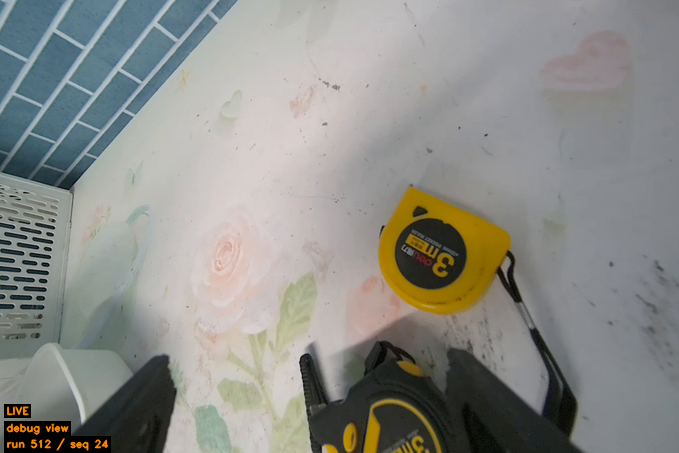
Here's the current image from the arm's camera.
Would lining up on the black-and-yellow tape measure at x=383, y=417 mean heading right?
yes
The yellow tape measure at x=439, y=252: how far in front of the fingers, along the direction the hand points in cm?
6.6
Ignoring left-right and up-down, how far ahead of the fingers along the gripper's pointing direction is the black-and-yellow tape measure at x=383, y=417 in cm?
2.2
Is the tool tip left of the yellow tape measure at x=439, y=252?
yes
